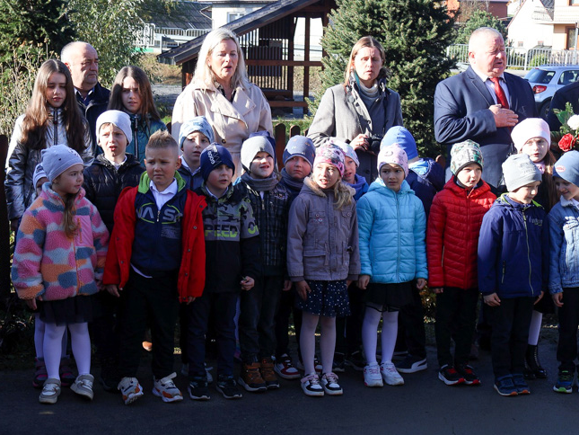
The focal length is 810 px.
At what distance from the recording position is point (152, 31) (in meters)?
50.6

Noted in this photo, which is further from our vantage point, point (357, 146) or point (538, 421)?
point (357, 146)

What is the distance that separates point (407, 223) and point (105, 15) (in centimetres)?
1699

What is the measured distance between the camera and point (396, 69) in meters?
15.0

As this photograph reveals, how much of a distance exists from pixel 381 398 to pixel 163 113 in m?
20.1

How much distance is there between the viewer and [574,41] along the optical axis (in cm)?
6131

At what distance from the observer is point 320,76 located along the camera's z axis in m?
16.8

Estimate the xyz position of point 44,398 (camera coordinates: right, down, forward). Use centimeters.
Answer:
(-146, 108, 476)

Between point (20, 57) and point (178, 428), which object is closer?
point (178, 428)

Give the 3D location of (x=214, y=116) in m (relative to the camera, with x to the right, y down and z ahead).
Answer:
(-0.53, -0.71, 5.68)

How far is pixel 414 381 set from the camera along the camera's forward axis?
5.49 metres

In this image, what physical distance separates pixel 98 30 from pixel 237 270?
17.1m

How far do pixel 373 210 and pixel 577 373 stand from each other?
175 cm

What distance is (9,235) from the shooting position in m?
6.24

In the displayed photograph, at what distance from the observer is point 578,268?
5.31 metres

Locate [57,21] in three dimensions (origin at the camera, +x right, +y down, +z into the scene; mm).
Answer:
(-3289, -2775, 11359)

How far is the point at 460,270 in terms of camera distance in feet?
17.6

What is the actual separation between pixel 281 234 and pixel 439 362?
1428 millimetres

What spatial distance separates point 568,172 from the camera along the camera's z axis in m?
5.38

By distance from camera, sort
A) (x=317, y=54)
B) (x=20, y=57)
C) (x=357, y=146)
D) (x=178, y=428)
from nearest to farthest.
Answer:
1. (x=178, y=428)
2. (x=357, y=146)
3. (x=20, y=57)
4. (x=317, y=54)

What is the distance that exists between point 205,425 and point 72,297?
1112 mm

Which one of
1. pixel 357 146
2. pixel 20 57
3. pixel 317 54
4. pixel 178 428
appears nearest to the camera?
pixel 178 428

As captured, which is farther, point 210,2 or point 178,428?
point 210,2
